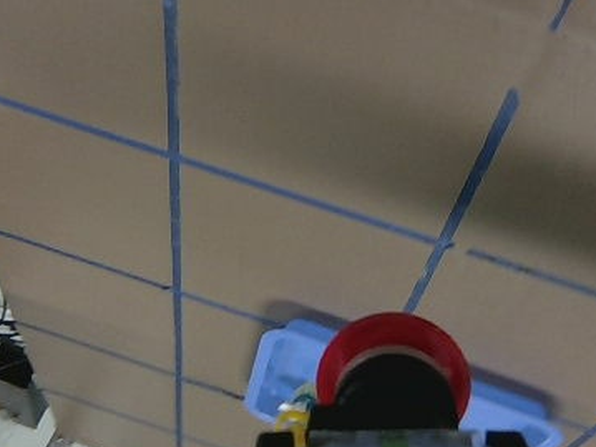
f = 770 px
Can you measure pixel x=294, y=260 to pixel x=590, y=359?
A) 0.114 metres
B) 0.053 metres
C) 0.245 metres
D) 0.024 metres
C)
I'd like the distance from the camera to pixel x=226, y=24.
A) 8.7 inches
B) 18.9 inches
B)
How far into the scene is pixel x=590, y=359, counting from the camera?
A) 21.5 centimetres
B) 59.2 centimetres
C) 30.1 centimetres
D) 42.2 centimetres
B)
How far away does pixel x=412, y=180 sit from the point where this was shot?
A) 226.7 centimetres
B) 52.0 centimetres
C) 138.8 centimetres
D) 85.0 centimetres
B)
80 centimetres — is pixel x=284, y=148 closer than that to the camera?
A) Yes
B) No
A)
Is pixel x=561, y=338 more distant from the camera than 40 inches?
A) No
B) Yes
A)
